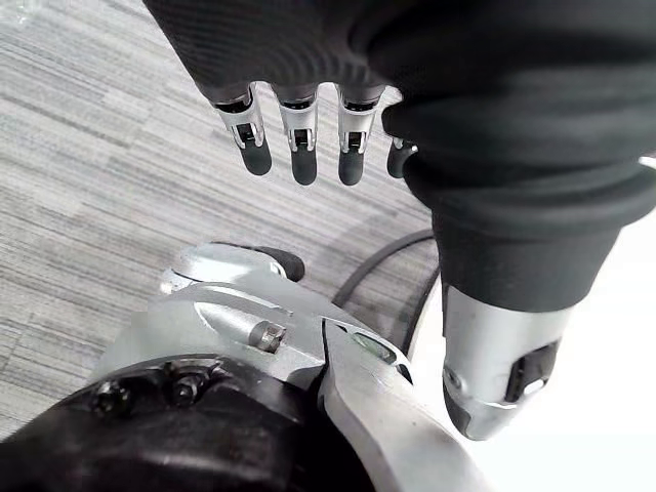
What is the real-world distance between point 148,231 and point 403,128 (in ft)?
2.029

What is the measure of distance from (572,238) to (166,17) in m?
0.097

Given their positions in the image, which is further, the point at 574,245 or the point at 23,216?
the point at 23,216

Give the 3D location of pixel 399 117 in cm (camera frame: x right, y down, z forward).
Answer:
(1.2, -2.7, 6.1)

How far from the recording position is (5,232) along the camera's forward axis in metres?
0.522

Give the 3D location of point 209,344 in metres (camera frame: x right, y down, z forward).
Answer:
(-0.045, 0.032, 0.110)

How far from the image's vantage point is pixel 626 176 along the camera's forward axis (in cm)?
5.1

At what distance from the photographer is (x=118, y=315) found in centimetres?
53.5

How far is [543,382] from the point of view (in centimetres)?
7.9

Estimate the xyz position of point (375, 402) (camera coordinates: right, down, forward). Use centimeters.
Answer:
(1.0, 3.9, 8.4)

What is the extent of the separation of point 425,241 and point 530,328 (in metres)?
0.628

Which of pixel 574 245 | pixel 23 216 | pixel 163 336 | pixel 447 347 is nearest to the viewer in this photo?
pixel 574 245

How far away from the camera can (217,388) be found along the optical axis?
0.287 ft

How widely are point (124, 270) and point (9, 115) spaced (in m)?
0.354

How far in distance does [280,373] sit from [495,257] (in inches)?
2.84

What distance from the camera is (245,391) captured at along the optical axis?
88 mm

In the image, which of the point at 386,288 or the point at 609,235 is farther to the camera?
the point at 386,288

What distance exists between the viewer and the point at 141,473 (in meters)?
0.065

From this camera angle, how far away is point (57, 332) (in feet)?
1.683

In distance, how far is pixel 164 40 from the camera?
0.631 m

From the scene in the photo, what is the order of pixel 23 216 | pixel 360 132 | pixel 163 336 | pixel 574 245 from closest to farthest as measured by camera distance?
pixel 574 245, pixel 163 336, pixel 360 132, pixel 23 216

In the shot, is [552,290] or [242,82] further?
[242,82]

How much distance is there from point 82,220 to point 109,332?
0.203 meters
